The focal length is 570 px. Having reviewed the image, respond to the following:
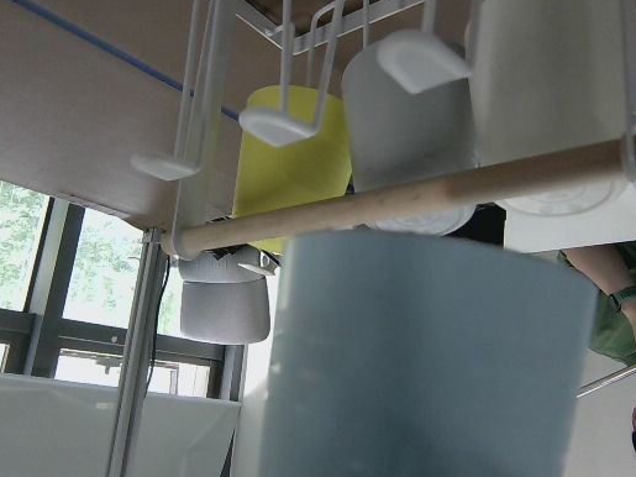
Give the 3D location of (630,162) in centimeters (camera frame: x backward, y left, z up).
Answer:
(-17.2, -9.6, 2.3)

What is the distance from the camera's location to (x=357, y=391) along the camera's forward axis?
113 mm

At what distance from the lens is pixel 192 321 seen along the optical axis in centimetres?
232.5

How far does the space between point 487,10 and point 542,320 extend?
179mm

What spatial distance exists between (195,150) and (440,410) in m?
0.221

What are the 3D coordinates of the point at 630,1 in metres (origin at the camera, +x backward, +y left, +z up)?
(-0.191, -0.107, 0.081)

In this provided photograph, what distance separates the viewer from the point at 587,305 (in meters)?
0.125

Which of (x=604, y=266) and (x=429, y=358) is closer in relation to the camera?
(x=429, y=358)

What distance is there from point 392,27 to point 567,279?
30.7 cm

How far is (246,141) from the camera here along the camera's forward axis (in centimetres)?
33.6

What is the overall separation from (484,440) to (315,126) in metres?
0.134

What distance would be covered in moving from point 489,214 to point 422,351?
0.528 metres

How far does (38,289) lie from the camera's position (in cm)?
215.1

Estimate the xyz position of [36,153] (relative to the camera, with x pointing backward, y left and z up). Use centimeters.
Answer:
(-65.2, 31.7, 9.5)

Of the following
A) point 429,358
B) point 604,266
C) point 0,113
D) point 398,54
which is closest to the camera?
point 429,358

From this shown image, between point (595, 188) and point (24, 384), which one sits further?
point (24, 384)

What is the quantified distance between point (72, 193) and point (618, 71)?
71.2cm

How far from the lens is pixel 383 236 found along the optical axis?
117mm

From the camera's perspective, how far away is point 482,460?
0.109m

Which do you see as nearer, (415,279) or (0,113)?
(415,279)

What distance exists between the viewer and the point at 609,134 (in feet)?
0.688

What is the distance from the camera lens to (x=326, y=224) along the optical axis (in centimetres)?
24.8

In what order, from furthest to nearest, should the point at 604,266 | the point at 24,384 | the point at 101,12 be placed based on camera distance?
the point at 24,384
the point at 604,266
the point at 101,12
